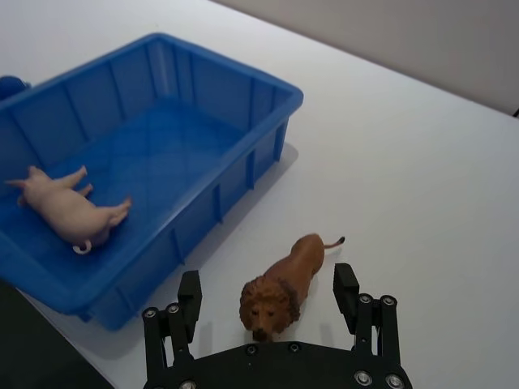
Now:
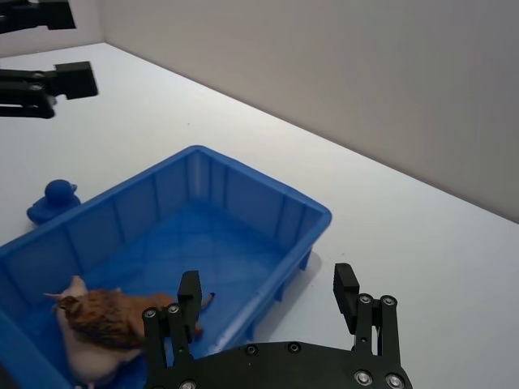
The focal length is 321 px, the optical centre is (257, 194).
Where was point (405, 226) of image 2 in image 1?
[389, 119]
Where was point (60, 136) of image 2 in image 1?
[13, 42]
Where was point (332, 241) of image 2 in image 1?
[309, 134]
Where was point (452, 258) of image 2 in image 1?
[435, 148]
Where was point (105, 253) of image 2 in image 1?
[67, 149]
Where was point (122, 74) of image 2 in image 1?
out of view
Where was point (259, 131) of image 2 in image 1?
[236, 32]
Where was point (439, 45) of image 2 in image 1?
out of view
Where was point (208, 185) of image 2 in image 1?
[176, 80]
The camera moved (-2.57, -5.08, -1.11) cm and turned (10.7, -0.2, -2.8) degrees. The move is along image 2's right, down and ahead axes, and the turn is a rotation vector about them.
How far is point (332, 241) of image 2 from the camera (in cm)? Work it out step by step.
In image 1: (309, 134)
Lens distortion: small
Corrected for the turn = (309, 134) rotated by (-10.7, 0.2, 2.8) degrees = (311, 197)
Parallax in y = 197 - 241 = -44 px
Pixels from centre = 197 - 194 = 3 px
Depth = (focal length * move down - pixels from centre * move ahead) / parallax = (321 * (-5.08) - 3 * (-1.11)) / (-44) = (-1630.68 - (-3.33)) / (-44) = -1627.35 / (-44) = 37.0 cm
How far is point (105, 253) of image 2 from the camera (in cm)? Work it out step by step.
In image 1: (67, 149)
Lens distortion: small
Corrected for the turn = (67, 149) rotated by (-10.7, 0.2, 2.8) degrees = (72, 200)
Parallax in y = 200 - 253 = -53 px
Pixels from centre = 200 - 194 = 6 px
Depth = (focal length * move down - pixels from centre * move ahead) / parallax = (321 * (-5.08) - 6 * (-1.11)) / (-53) = (-1630.68 - (-6.66)) / (-53) = -1624.02 / (-53) = 30.6 cm
